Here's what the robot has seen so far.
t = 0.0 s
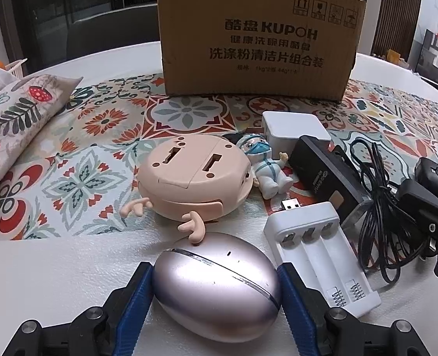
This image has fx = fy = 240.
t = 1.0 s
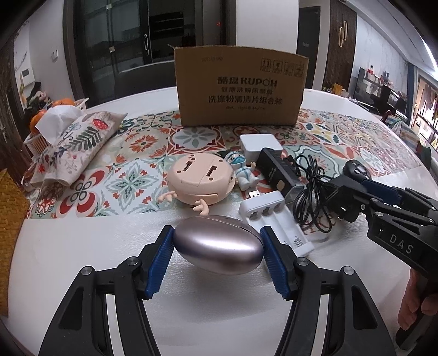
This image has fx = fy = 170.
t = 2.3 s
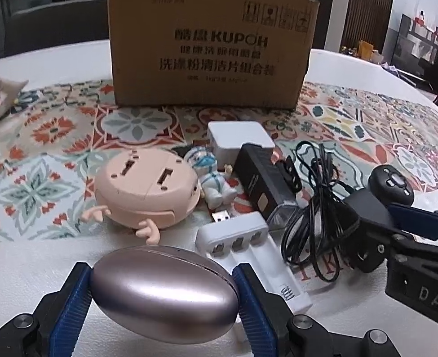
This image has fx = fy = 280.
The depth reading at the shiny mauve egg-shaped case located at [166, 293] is 8.8cm.
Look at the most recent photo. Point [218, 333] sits 8.9cm from the camera.
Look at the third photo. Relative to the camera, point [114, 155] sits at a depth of 23.5cm.
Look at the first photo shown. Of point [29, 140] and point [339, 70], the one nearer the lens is point [29, 140].
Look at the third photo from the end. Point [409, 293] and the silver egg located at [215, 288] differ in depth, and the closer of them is the silver egg located at [215, 288].
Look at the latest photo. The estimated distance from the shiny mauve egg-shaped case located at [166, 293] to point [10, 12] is 172.7cm.
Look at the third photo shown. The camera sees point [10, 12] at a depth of 100.1cm.
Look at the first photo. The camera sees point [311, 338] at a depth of 5.9cm.
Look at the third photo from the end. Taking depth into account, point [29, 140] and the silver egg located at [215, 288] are 26.5cm apart.
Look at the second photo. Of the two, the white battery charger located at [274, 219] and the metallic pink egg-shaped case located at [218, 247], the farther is the white battery charger.
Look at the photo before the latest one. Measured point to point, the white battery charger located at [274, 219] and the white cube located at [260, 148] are 9.7cm apart.
